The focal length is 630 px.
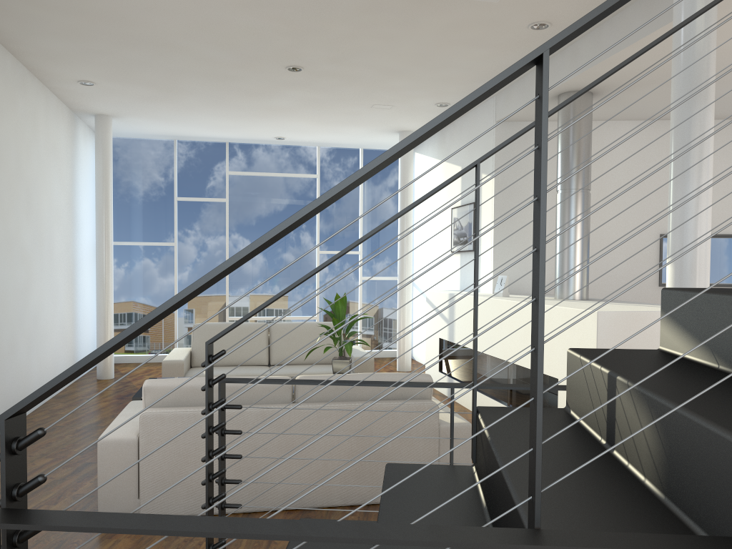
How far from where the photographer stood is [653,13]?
3.08 m

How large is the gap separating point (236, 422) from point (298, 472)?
0.35 meters

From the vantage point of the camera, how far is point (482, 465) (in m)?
1.53

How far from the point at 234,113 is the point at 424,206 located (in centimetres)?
226

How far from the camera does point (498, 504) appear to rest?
1243mm

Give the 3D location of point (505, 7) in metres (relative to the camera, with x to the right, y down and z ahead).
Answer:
(0.72, -1.48, 3.30)

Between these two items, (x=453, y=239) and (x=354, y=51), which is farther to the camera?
(x=453, y=239)

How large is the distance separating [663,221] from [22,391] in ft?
15.9

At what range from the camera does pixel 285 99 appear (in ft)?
16.9

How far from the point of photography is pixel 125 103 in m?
5.31

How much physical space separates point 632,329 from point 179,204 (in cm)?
518

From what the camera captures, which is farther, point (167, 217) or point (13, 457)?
point (167, 217)

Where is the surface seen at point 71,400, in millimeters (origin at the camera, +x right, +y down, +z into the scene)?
(-2274, 845, 4888)

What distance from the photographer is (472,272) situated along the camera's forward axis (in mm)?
5469

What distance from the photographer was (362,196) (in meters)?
7.28

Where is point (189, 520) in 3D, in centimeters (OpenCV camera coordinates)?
(-23, 30, 84)

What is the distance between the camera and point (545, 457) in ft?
4.18

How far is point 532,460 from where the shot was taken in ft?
2.80

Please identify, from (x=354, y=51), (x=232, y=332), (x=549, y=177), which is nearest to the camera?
(x=354, y=51)

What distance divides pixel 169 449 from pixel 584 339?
2015mm

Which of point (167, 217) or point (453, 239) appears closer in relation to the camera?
point (453, 239)

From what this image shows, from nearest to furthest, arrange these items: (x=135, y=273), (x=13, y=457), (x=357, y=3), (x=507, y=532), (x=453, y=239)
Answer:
(x=507, y=532) → (x=13, y=457) → (x=357, y=3) → (x=453, y=239) → (x=135, y=273)

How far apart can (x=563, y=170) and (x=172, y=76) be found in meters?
2.82
